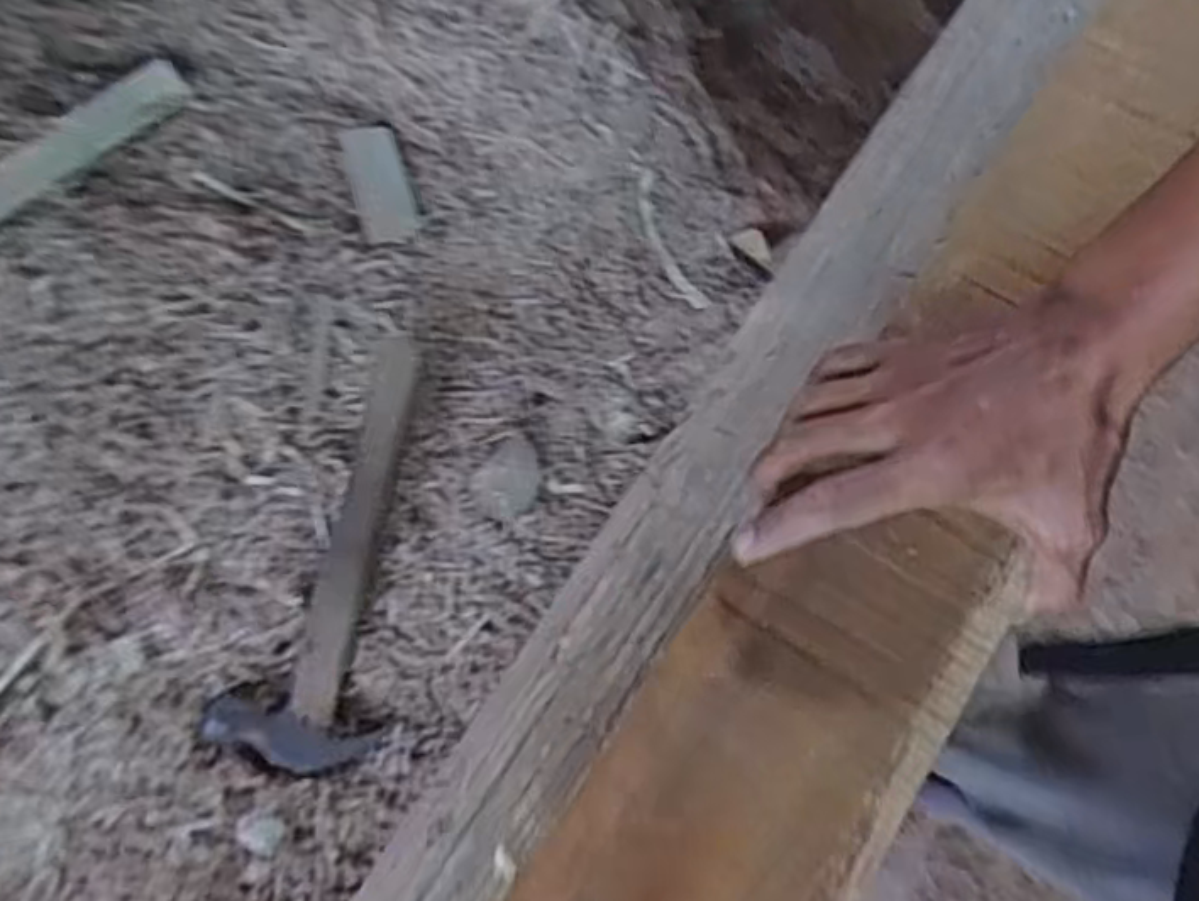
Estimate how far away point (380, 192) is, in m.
0.752
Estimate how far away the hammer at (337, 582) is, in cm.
67.6
